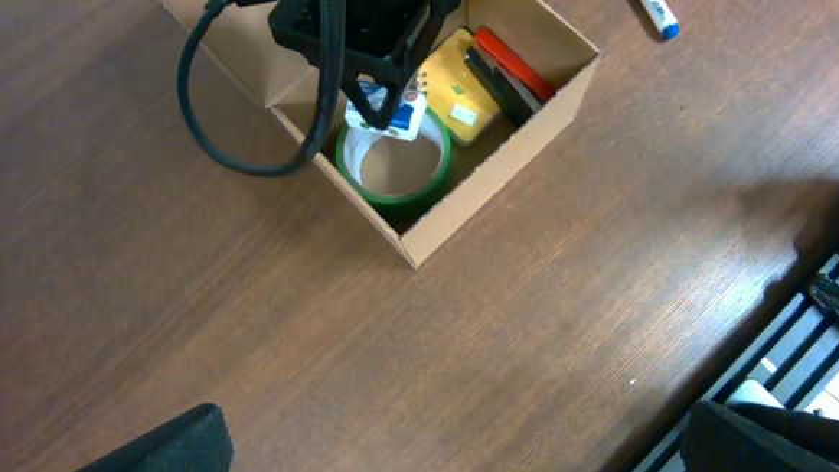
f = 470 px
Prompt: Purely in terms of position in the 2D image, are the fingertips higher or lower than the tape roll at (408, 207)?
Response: lower

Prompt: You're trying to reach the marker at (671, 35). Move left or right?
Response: right

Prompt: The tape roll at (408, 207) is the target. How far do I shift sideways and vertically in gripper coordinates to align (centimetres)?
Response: 4.2 centimetres to the left / 5.1 centimetres down

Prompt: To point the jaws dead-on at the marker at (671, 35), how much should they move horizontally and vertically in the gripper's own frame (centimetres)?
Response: 18.9 centimetres to the right / 7.0 centimetres up

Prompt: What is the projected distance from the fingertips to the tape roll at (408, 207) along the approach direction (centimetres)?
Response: approximately 27.5 centimetres

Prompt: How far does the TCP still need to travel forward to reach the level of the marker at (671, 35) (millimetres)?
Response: approximately 398 millimetres

